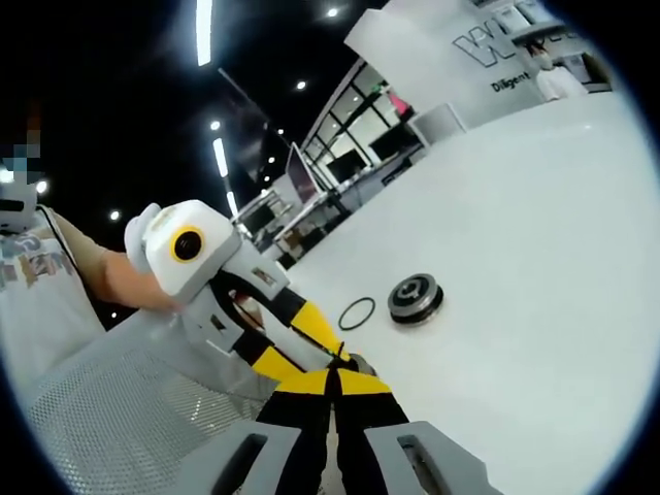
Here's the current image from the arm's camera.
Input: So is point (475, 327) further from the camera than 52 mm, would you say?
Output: Yes.
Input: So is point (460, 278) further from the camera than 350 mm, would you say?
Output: No.
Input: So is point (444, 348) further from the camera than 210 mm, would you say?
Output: No.
